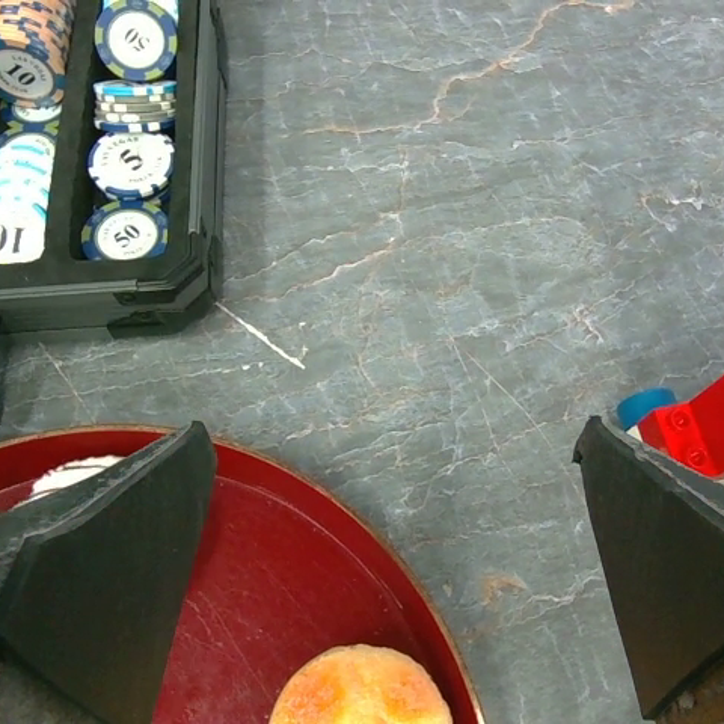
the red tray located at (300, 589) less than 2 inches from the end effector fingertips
no

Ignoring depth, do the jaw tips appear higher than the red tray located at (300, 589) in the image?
yes

